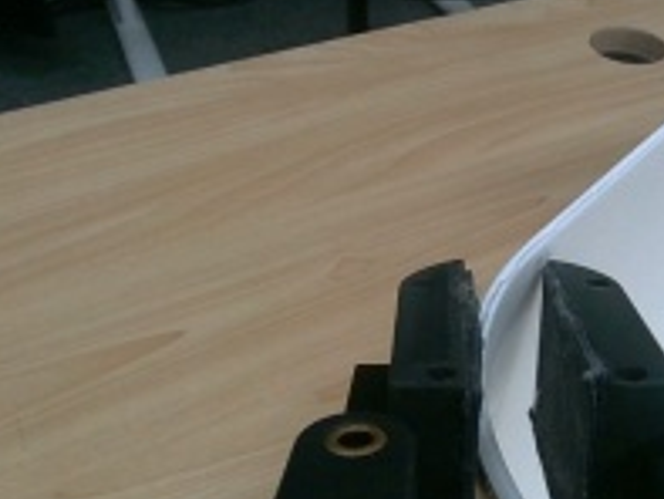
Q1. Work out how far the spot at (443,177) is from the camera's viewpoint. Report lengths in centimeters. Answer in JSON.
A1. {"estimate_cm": 35.9}

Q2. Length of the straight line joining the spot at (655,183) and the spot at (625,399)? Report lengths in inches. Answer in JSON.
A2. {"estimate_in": 4.3}

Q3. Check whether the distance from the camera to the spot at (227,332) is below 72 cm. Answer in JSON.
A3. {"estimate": true}

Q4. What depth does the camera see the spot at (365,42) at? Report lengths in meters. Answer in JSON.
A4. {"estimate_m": 0.467}

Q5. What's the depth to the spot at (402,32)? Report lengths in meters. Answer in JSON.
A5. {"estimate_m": 0.475}

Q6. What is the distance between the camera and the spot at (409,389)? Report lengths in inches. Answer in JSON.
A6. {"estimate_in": 3.0}

